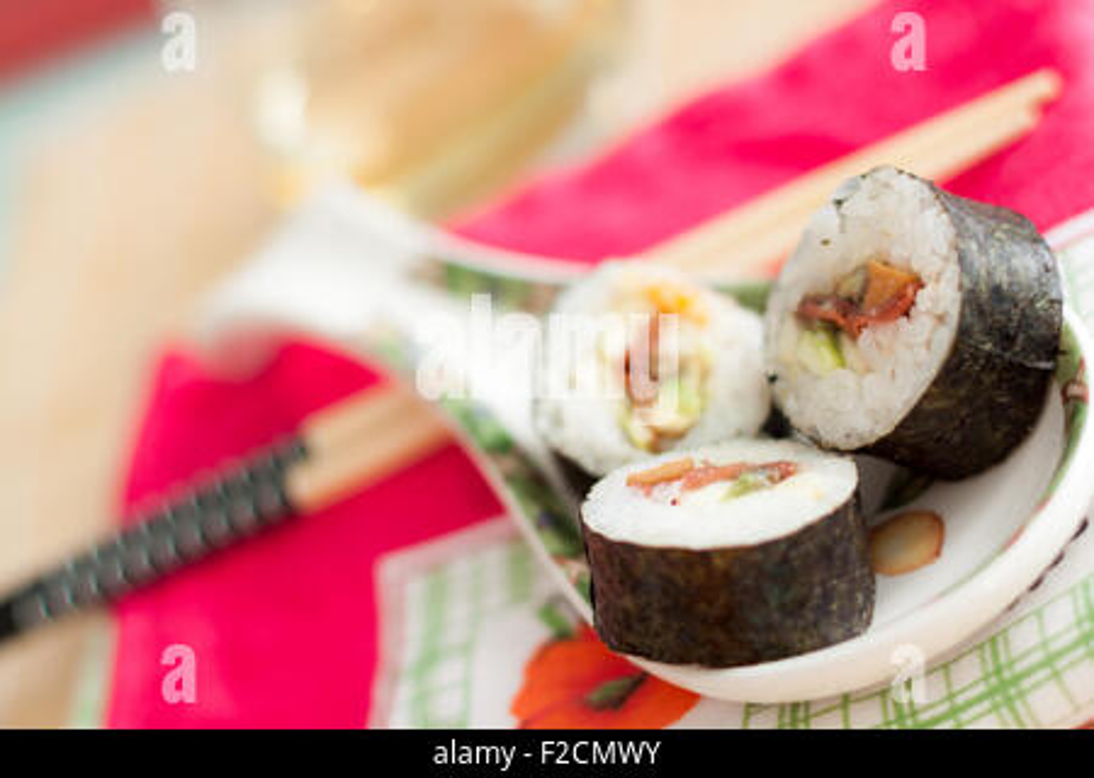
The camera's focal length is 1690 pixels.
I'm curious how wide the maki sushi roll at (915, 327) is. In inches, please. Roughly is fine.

Looks like 2 inches.

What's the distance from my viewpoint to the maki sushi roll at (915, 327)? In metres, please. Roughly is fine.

The depth is 0.26 metres.

